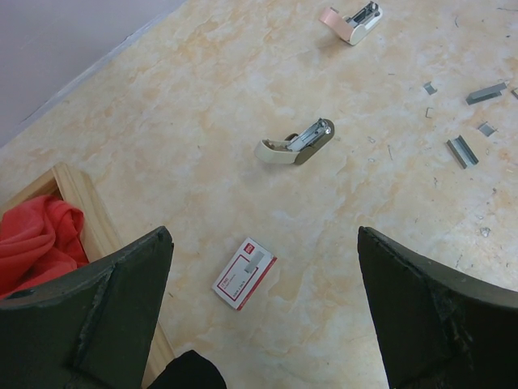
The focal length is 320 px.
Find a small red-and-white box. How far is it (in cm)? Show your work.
Location: (251, 263)
Edge pixels: (224, 300), (262, 247)
Apparent size = sqrt((262 - 224)^2 + (300 - 247)^2) = 65 px
Real size ≈ 6.8 cm
Depth = focal length * real size / apparent size = 320 * 6.8 / 65 = 33.5 cm
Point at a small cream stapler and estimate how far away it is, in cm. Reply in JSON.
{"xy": [353, 28], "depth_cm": 38.2}
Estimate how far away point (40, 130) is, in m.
0.50
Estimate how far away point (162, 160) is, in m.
0.42
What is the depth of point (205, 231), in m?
0.38
